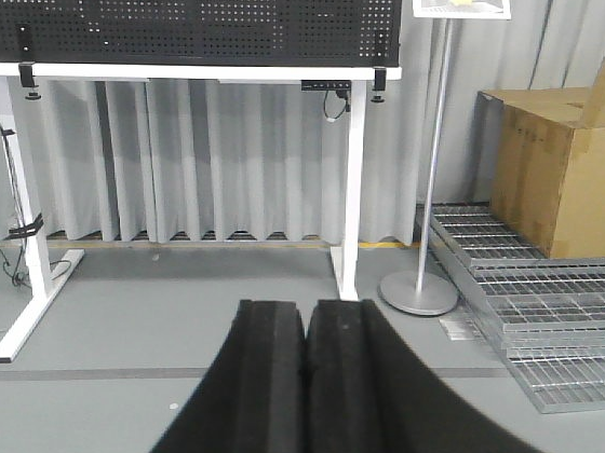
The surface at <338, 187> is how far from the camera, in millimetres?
Around 2183mm.
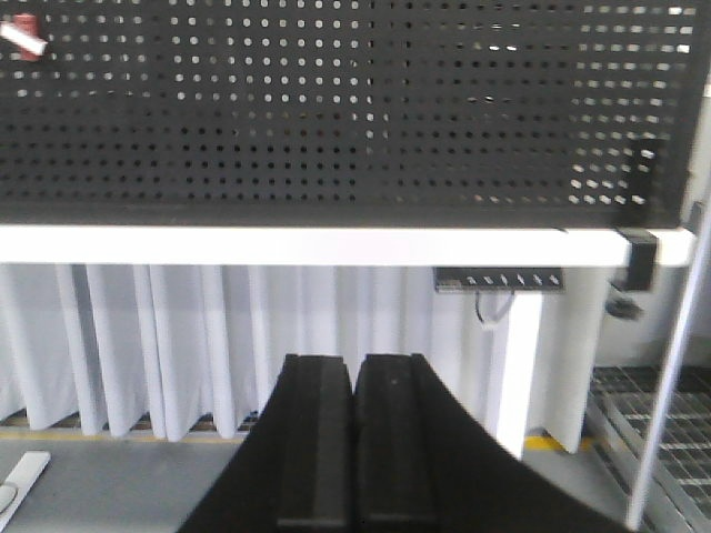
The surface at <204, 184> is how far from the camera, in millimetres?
Around 552mm.
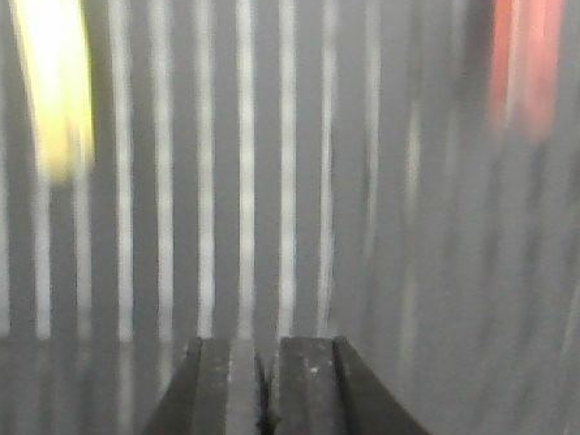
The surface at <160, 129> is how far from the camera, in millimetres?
Around 251mm.
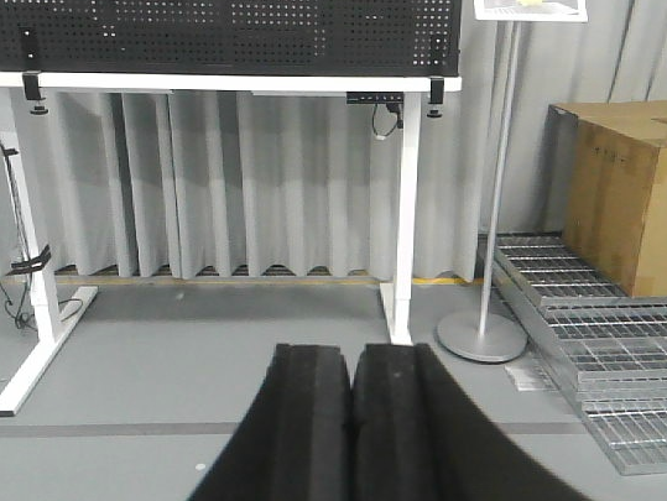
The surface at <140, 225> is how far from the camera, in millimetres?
Around 2143mm.
